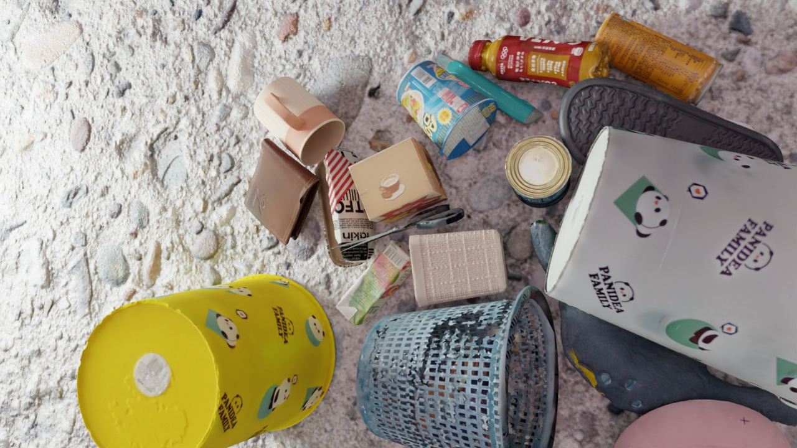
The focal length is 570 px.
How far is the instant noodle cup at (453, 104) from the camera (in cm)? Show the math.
Endpoints: (399, 82), (484, 135)
True span ≈ 13.2 cm
Span in the image = √((484 - 399)² + (135 - 82)²) = 100 px
Depth = focal length × true span / span in the image = 570 × 13.2 / 100 = 75.2 cm
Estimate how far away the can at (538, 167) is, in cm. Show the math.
Endpoints: (538, 135), (538, 207)
True span ≈ 8.8 cm
Span in the image = 207 - 135 = 72 px
Depth = focal length × true span / span in the image = 570 × 8.8 / 72 = 69.7 cm
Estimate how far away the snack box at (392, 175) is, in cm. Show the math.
Endpoints: (359, 198), (435, 166)
True span ≈ 10.8 cm
Span in the image = √((435 - 359)² + (198 - 166)²) = 82 px
Depth = focal length × true span / span in the image = 570 × 10.8 / 82 = 75.1 cm
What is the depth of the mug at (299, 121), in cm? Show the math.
Endpoints: (268, 83), (335, 148)
True span ≈ 12.9 cm
Span in the image = √((335 - 268)² + (148 - 83)²) = 93 px
Depth = focal length × true span / span in the image = 570 × 12.9 / 93 = 79.1 cm
